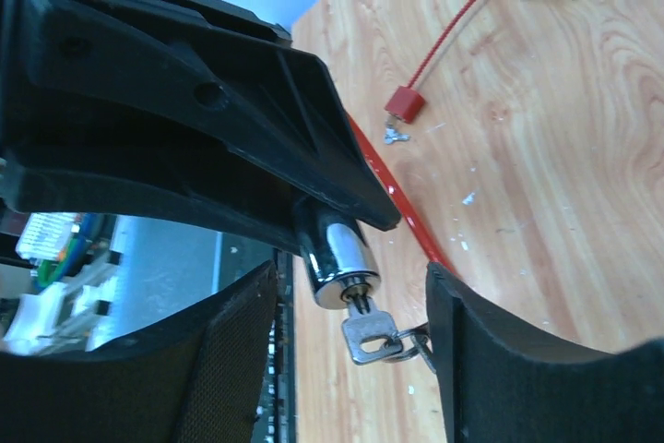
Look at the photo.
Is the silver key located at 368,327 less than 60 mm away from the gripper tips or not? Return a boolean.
true
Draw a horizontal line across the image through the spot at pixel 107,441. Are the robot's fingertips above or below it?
above
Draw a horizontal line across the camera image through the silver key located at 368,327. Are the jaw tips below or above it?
above
